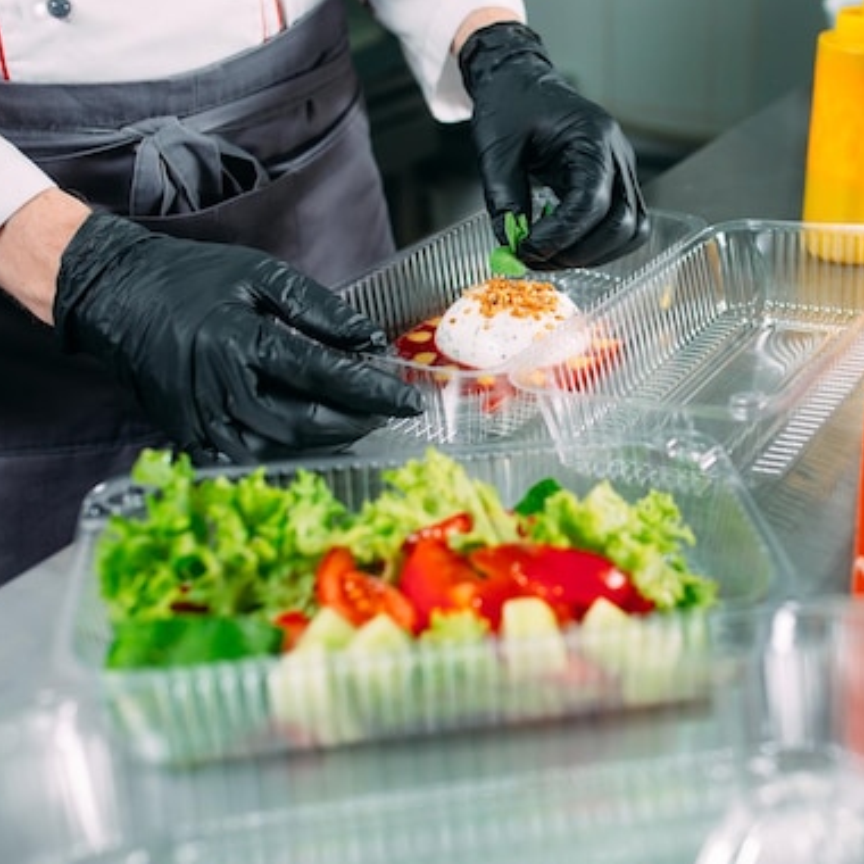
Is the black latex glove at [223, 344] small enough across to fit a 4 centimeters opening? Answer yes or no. no
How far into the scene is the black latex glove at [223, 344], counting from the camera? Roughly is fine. 81 centimeters
